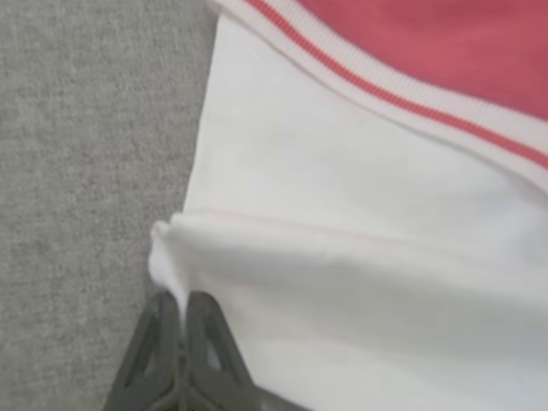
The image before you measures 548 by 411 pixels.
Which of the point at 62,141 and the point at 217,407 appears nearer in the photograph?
the point at 217,407

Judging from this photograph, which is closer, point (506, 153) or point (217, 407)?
point (217, 407)

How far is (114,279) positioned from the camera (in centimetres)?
9.7

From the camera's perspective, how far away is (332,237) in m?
0.109

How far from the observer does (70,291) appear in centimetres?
9.3

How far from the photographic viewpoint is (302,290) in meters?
0.107

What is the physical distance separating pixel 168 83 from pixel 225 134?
0.062 ft

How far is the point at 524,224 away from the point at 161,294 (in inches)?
3.35

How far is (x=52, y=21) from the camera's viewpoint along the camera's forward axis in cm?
11.9

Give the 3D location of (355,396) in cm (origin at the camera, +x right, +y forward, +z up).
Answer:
(1.7, 10.6, -4.0)

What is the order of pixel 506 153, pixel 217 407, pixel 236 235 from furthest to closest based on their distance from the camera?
pixel 506 153 → pixel 236 235 → pixel 217 407

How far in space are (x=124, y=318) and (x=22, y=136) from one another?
4.5 cm

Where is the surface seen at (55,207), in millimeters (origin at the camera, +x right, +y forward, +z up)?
(-44, 99, 0)

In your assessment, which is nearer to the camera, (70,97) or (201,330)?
(201,330)

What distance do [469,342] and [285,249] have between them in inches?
1.79

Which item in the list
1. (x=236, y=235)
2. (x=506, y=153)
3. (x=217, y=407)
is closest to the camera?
(x=217, y=407)

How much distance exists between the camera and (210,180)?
0.113 metres

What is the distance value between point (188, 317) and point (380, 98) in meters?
0.075

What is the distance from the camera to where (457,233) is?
0.123 metres

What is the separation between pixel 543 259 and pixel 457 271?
2.6 centimetres

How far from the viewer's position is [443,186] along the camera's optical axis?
127 millimetres

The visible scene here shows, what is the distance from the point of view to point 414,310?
11.2 cm

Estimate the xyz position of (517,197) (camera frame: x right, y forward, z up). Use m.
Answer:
(0.055, 0.128, 0.001)
